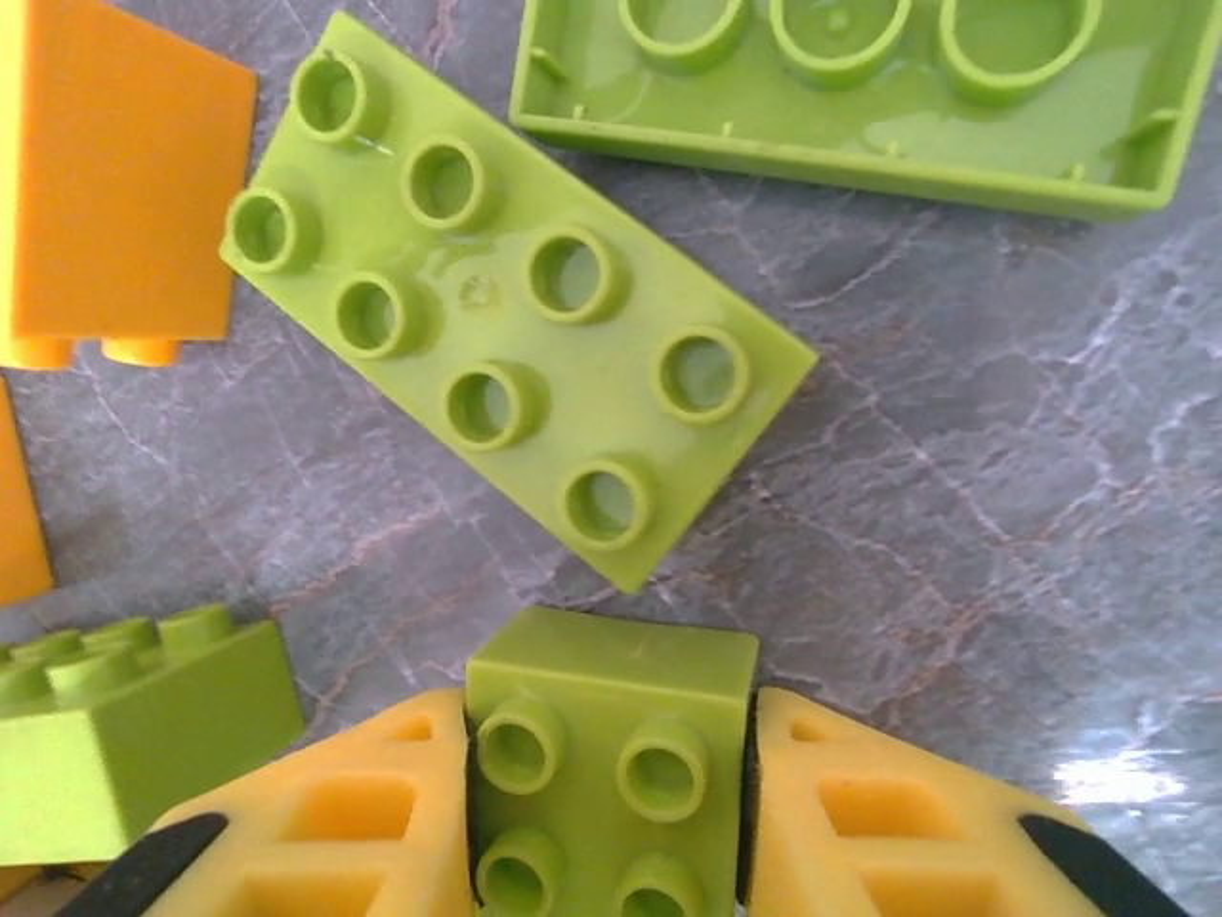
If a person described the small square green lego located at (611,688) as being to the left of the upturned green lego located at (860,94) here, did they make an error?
No.
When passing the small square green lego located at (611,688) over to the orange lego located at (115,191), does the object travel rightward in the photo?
No.
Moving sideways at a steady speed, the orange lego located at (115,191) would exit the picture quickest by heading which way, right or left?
Left.
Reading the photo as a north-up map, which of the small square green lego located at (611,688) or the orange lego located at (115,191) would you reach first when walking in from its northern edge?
The orange lego.
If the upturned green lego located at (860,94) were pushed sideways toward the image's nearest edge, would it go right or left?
Right.
